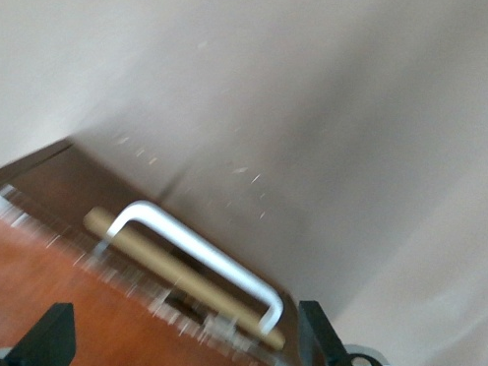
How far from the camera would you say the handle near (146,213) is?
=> The handle near (146,213) sits about 29.3 cm away.
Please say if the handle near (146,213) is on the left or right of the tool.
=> left
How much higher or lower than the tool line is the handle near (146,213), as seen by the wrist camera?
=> Approximately 2.0 cm up.
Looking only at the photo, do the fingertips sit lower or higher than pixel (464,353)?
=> In the photo, the fingertips appear higher than pixel (464,353).
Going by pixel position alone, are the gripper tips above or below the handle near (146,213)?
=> The gripper tips appear below the handle near (146,213) in the camera image.
